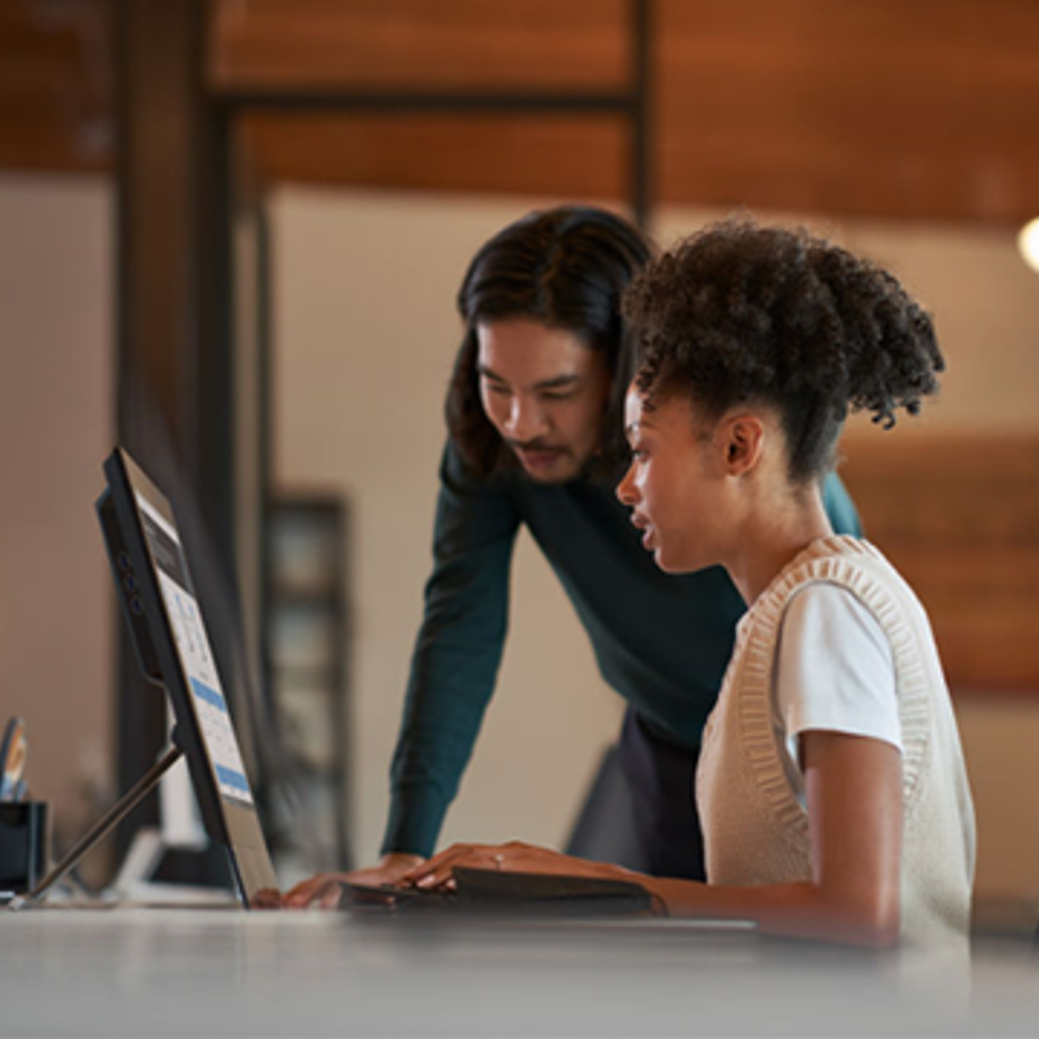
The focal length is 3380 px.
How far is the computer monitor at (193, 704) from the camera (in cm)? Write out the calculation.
Opposite edges: (118, 446), (250, 908)
Real span ~ 42.0 cm
Apparent span = sqrt((250 - 118)**2 + (908 - 446)**2) = 480 px
Depth = focal length * real span / apparent span = 3380 * 42.0 / 480 = 295.8 cm
